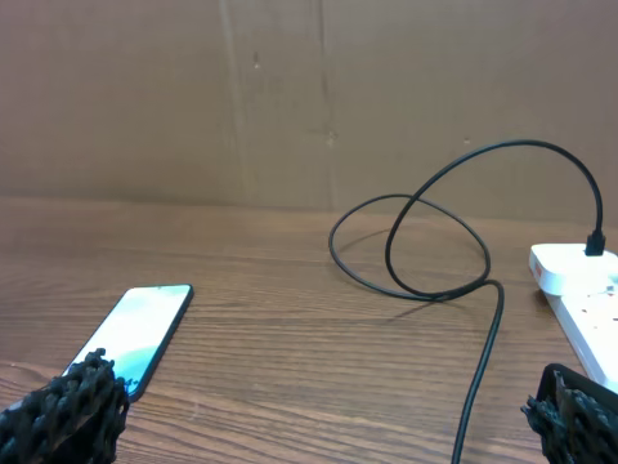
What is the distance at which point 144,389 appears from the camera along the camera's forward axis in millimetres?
349

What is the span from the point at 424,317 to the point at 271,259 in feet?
0.69

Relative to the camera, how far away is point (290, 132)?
0.62 meters

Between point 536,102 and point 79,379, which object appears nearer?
point 79,379

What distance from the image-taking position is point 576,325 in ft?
1.09

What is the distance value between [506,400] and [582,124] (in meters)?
0.38

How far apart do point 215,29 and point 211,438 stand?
1.712 feet

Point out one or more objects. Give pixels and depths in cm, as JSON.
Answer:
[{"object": "socket strip", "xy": [609, 328], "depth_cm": 32.3}, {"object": "table", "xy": [276, 348], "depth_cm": 38.0}]

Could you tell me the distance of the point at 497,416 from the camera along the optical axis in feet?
0.95

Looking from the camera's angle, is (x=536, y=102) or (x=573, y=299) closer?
(x=573, y=299)

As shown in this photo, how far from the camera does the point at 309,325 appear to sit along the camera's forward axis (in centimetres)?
40.4

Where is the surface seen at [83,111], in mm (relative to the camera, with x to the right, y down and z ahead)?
(-385, -206, 736)

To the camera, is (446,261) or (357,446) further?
(446,261)

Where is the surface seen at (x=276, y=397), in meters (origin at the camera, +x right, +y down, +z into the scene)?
(-0.025, 0.129, 0.329)

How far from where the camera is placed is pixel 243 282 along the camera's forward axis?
483 mm

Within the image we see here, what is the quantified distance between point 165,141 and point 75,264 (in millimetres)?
249

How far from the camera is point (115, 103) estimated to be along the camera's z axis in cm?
70.6

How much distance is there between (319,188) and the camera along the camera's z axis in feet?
2.12
